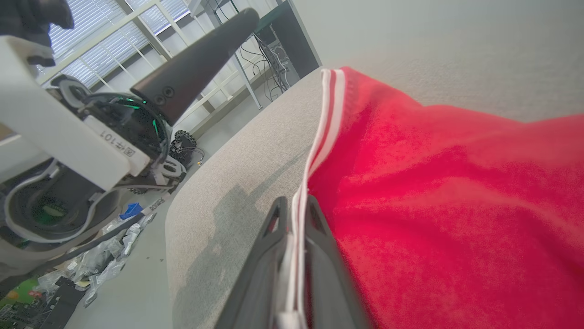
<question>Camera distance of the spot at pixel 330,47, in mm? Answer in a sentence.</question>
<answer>Along the camera's viewing axis, the spot at pixel 330,47 is 782 mm out.</answer>
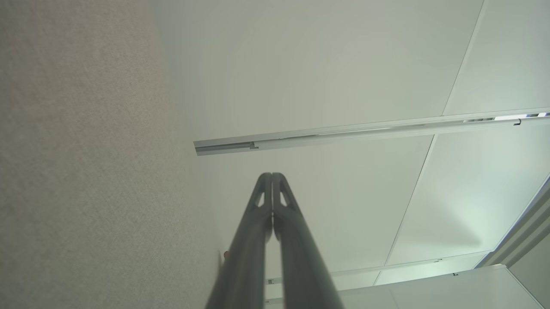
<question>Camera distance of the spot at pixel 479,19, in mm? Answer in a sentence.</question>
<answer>Along the camera's viewing axis, the spot at pixel 479,19 is 419 mm out.</answer>
